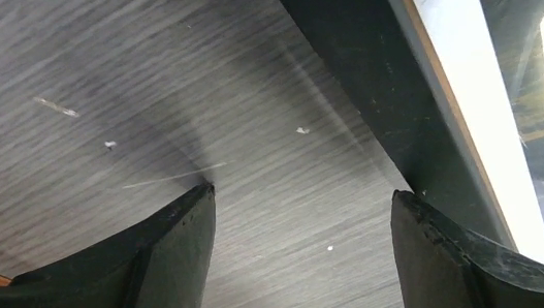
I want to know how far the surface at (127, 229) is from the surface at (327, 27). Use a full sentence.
The actual distance between the surface at (127, 229) and the surface at (327, 27) is close to 65 millimeters.

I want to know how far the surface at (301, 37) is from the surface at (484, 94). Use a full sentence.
The actual distance between the surface at (301, 37) and the surface at (484, 94) is close to 56 millimeters.

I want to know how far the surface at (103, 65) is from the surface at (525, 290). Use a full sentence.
The actual distance between the surface at (103, 65) and the surface at (525, 290) is close to 102 millimeters.

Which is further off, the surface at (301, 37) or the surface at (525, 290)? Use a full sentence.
Of the surface at (301, 37) and the surface at (525, 290), the one sitting further away is the surface at (301, 37).

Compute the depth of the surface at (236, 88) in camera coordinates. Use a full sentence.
The surface at (236, 88) lies at roughly 123 millimeters from the camera.

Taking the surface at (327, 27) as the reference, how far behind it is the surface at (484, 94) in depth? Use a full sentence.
Behind the surface at (327, 27), at a greater camera distance, sits the surface at (484, 94), by 24 millimeters.

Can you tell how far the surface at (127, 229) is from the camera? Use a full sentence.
The distance from the camera to the surface at (127, 229) is 106 millimeters.

